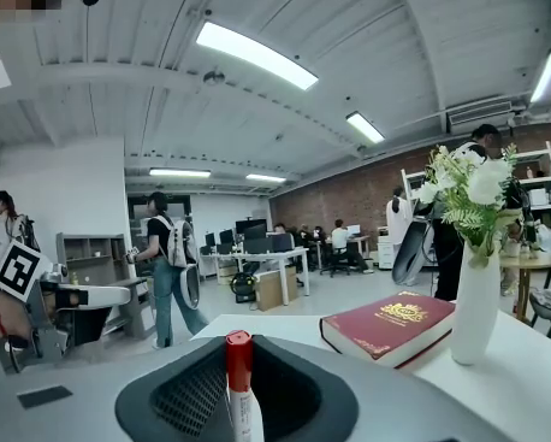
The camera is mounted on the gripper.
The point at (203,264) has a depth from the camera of 4.47 m.
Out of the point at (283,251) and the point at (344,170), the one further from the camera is the point at (344,170).
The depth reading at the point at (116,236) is 1.67 m.
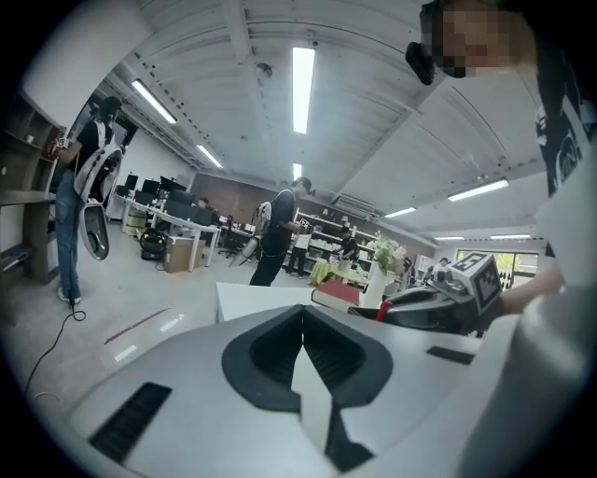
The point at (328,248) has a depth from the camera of 4.36 m.
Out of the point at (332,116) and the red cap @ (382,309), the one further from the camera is the point at (332,116).
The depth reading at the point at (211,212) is 2.18 m.
